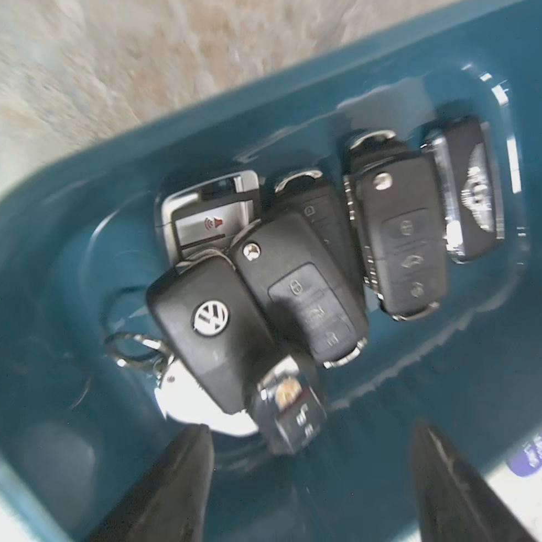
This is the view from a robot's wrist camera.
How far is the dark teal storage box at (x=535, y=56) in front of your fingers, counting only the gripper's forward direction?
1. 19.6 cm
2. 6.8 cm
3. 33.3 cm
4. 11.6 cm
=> 4
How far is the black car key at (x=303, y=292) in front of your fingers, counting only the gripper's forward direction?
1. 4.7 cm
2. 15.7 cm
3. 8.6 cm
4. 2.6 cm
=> 1
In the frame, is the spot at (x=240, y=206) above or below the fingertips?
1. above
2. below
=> 1
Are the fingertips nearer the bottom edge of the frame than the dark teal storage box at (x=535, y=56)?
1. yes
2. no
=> 1
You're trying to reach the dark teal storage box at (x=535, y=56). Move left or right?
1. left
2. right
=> 2
